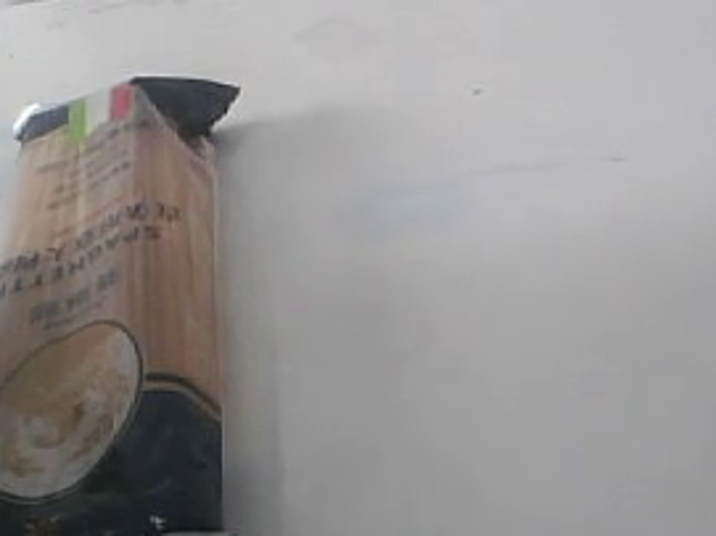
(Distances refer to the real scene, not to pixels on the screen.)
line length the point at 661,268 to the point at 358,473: 12.8 cm
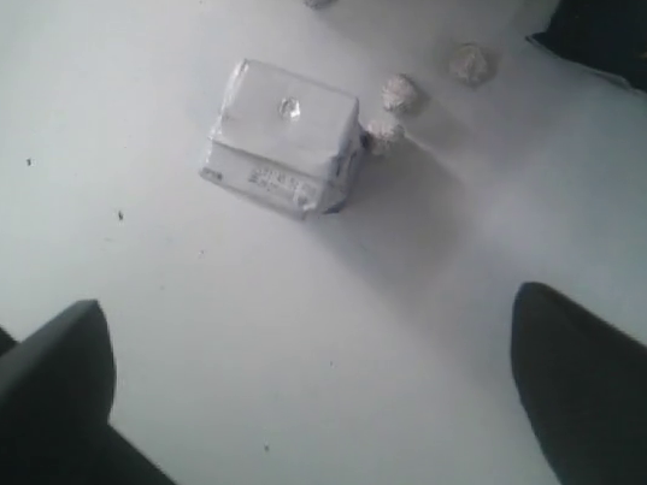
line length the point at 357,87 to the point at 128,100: 12.2 cm
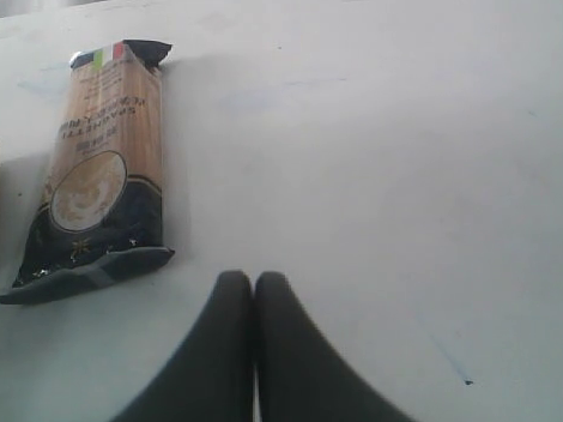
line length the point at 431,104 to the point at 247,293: 36.4 cm
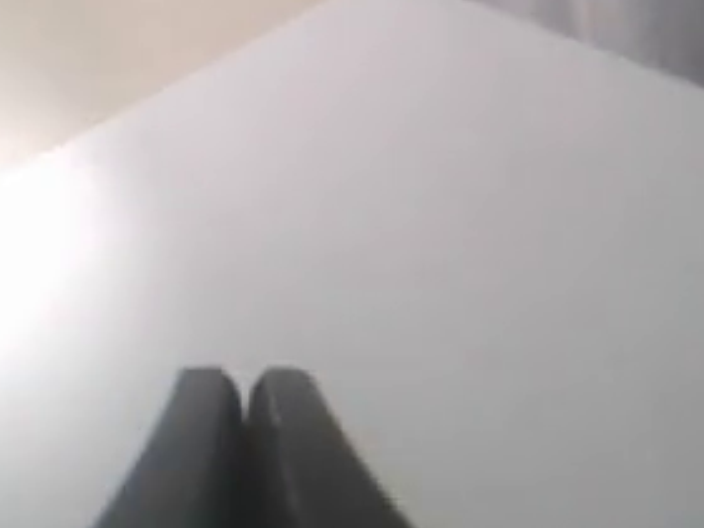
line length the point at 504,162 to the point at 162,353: 31.5 cm
